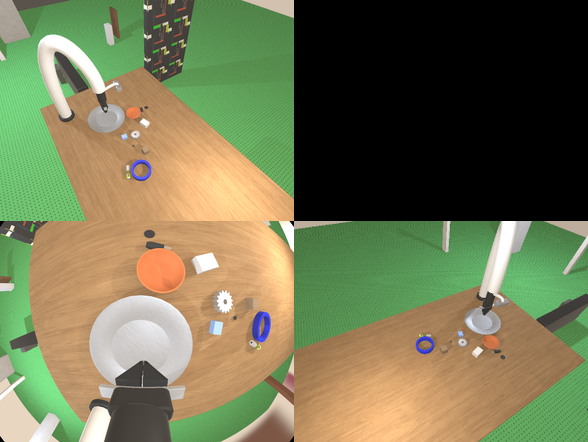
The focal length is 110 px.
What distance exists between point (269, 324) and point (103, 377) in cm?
54.5

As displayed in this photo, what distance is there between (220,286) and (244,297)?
9.6 centimetres

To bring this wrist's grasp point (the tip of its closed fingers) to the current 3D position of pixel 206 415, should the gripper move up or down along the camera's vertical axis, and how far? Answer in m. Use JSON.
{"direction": "down", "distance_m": 1.298}

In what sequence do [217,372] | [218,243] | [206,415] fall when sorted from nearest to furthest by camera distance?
[218,243], [217,372], [206,415]

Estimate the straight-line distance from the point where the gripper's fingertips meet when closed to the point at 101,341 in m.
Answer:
0.109

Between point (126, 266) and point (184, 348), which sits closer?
point (126, 266)

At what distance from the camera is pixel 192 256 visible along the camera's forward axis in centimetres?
19.6

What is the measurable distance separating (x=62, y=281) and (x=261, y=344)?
646 millimetres

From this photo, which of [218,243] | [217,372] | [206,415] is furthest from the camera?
[206,415]

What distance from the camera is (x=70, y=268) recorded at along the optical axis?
0.632 feet

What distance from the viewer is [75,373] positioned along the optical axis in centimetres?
25.5

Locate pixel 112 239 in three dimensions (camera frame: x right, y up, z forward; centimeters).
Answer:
(-7.7, 20.5, 18.2)

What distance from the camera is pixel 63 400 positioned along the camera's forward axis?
1.146 meters

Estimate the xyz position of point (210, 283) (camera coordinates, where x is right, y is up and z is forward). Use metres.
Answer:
(0.144, 0.110, 0.211)

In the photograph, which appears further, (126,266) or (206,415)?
(206,415)

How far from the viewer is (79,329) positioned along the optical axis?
22.7 centimetres

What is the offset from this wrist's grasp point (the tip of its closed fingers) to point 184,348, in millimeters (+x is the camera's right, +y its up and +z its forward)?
(86, 14, 58)

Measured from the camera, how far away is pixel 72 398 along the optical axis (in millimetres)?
281

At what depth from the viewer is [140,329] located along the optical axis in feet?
0.745

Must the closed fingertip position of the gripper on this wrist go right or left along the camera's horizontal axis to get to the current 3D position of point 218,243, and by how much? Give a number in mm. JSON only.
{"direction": "right", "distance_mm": 190}

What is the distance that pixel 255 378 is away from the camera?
0.293m

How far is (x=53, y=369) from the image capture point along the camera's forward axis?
0.830 ft

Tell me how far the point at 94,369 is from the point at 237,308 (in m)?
0.403

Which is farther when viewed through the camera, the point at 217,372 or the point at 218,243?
the point at 217,372

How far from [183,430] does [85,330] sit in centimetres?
222.7

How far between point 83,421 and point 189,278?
2.049 feet

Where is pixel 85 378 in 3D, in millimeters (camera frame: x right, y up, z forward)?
(-169, -128, 258)
